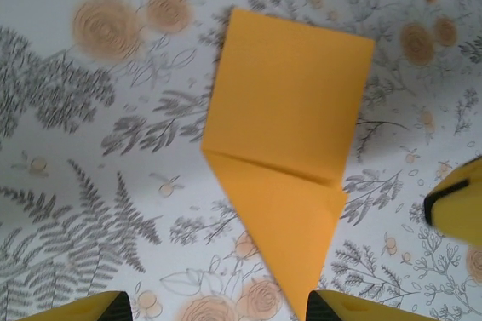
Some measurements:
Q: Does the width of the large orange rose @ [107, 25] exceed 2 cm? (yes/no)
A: yes
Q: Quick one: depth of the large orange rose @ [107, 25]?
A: 0.202 m or so.
